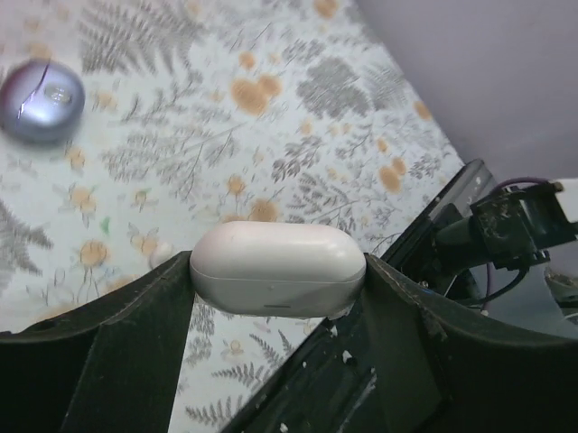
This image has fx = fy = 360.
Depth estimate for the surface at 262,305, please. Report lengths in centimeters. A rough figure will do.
About 13 centimeters from the camera.
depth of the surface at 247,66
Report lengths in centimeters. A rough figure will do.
About 41 centimeters.
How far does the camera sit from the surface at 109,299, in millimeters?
Roughly 95 millimeters.
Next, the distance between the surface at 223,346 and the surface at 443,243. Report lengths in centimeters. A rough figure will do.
Just about 31 centimeters.
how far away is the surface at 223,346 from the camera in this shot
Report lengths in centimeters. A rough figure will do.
Its depth is about 27 centimeters.
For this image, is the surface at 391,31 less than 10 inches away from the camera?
no
